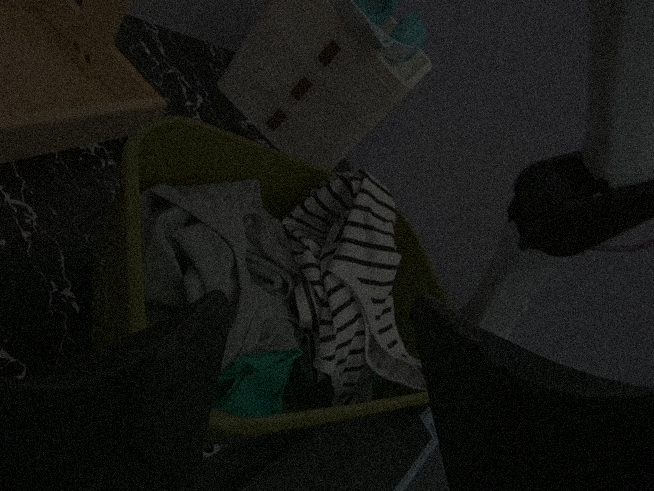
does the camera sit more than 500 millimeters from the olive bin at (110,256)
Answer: No.
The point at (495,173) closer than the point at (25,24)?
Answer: No.
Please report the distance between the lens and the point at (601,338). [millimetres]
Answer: About 781 millimeters.
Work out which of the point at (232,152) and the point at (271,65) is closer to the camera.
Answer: The point at (232,152).
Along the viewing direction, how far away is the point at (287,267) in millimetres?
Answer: About 409 millimeters.
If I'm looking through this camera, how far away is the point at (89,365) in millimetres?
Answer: About 76 millimeters.
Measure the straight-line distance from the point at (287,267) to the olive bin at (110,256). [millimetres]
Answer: About 166 millimeters.
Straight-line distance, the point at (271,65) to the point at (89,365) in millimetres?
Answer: About 711 millimeters.
